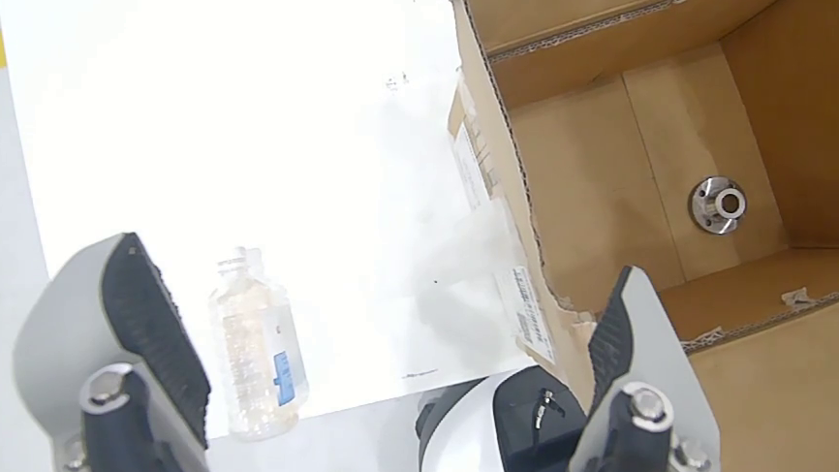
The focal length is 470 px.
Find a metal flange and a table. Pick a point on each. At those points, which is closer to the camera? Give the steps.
Metal flange: pixel (720, 204), depth: about 43.7 cm
Table: pixel (221, 24), depth: about 48.2 cm
Comparison: 43.7 < 48.2
Closer to the camera: metal flange
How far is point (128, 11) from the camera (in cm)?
48.5
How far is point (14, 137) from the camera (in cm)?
111.4
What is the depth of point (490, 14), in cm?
28.5
